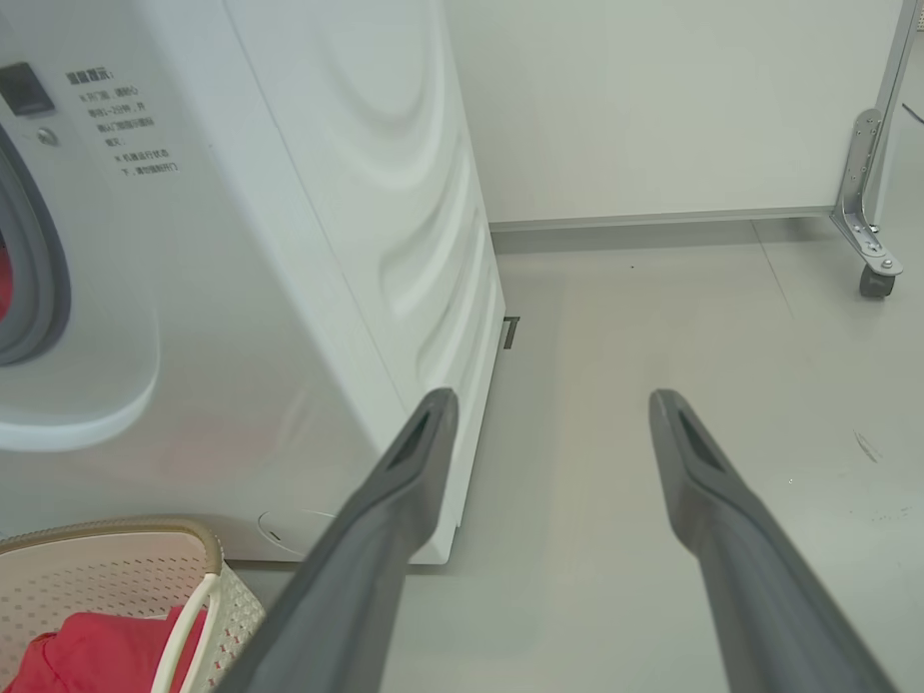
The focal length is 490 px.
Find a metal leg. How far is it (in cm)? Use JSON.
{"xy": [859, 231], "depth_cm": 77.9}
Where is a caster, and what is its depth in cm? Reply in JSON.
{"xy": [877, 283], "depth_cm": 71.3}
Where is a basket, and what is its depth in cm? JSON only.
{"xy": [127, 567], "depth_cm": 45.7}
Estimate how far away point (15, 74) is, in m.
0.206
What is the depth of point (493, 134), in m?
0.787
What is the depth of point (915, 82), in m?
1.486
